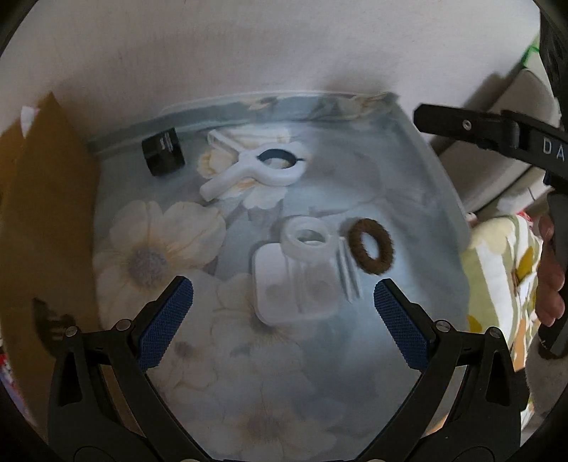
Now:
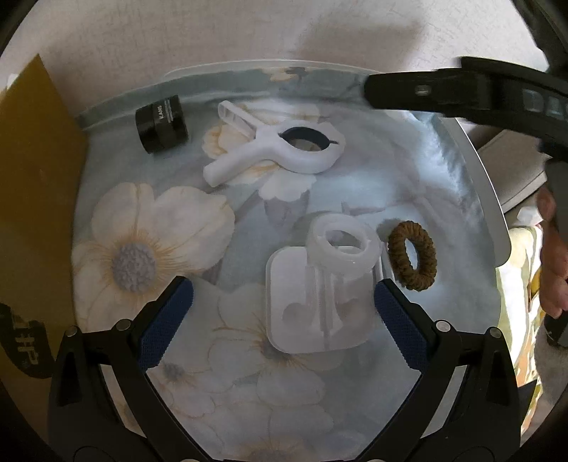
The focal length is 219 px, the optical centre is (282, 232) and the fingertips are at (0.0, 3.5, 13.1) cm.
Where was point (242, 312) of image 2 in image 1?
[235, 295]
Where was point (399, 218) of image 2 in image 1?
[360, 216]
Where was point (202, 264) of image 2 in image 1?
[203, 260]
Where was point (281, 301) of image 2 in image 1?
[264, 285]
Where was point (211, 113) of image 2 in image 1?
[202, 140]
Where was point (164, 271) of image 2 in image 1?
[174, 267]
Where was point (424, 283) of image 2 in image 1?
[381, 268]
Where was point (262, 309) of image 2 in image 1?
[250, 292]
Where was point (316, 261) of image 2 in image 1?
[289, 254]
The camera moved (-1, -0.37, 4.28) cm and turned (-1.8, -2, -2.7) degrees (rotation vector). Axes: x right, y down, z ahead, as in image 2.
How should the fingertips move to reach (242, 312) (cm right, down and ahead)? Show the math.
Same point in image 1: (235, 295)
Lens distortion: small
Without the rotation = (235, 295) rotated by (1.8, 2, 2.7) degrees = (241, 285)
Parallax in y = 285 - 312 = -27 px
Pixels from centre = 285 - 232 = 53 px
Depth = (focal length · move down - pixels from centre · move ahead) / parallax = (219 · (-0.37) - 53 · 4.28) / (-27) = (-81.03 - 226.84) / (-27) = -307.87 / (-27) = 11.4 cm
Right of the camera ≈ -2.2 cm
Down from the camera ≈ 4.4 cm
Offset = (right, down, depth) - fingertips = (-2.2, 4.4, 11.4) - (0.0, 3.5, 13.1) = (-2.2, 0.9, -1.7) cm
Between the fingers? maybe
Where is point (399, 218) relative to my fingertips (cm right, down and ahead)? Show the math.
Same point in image 1: (360, 216)
Lens distortion: too large to triangulate
Estimated depth ≈ 15.8 cm
Right of the camera ≈ 9.5 cm
Down from the camera ≈ -1.2 cm
Offset = (right, down, depth) - fingertips = (9.5, -1.2, 15.8) - (0.0, 3.5, 13.1) = (9.5, -4.7, 2.7) cm
Between the fingers? no
